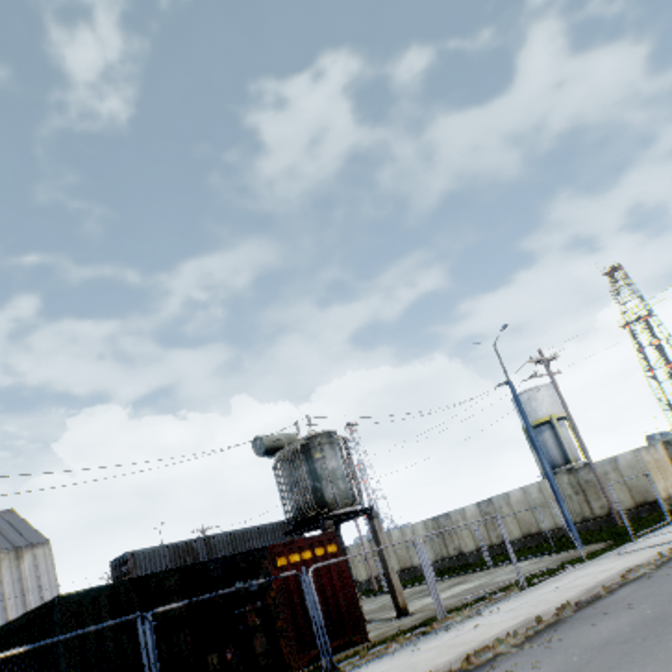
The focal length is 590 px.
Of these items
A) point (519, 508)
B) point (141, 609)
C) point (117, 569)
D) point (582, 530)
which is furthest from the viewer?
point (519, 508)

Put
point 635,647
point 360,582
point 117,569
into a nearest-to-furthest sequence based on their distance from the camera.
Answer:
point 635,647 → point 117,569 → point 360,582

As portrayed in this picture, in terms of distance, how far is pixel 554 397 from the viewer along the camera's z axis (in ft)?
185

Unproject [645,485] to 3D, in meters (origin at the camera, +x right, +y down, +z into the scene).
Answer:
(16.46, 8.19, 32.50)

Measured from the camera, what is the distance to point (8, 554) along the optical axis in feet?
162

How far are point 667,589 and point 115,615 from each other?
11.4 meters

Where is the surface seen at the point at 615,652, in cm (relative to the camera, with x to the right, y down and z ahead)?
(398, 459, 864)

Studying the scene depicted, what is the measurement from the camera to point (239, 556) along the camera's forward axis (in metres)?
14.7

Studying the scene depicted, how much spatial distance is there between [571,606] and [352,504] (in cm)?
816

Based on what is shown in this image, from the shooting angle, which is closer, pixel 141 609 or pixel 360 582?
pixel 141 609

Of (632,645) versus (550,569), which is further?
(550,569)

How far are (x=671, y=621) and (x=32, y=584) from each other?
2093 inches

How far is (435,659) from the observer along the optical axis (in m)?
10.8

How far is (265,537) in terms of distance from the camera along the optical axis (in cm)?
3749

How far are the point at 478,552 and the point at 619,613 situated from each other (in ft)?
98.9

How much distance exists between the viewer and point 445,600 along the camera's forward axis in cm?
2088

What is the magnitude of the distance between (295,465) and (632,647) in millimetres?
13120

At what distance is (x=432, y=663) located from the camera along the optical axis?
1052cm

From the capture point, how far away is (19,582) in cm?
4855

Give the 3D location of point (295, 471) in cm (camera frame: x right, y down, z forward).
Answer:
(-155, 498, 2132)

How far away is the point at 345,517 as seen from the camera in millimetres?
19630

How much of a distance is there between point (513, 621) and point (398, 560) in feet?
111

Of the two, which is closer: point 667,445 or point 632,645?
point 632,645
